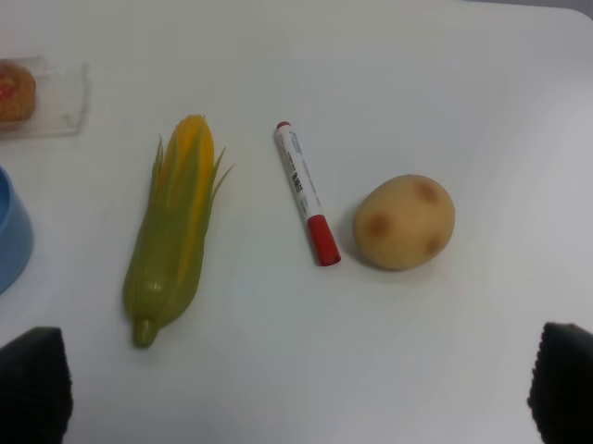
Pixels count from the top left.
How far off is pixel (374, 306) from whoever took this picture? Around 0.403 meters
What is the distance between the camera and pixel (403, 408)? Around 0.362 meters
distance camera pixel (94, 26) Around 0.581 meters
How much further from the camera does pixel (401, 147) appear to be than pixel (15, 217)? Around 0.098 meters
dist pixel (149, 291) to pixel (374, 306)? Around 0.158 meters
Say which is nearer to the lens: pixel (149, 291) or pixel (93, 119). Pixel (149, 291)
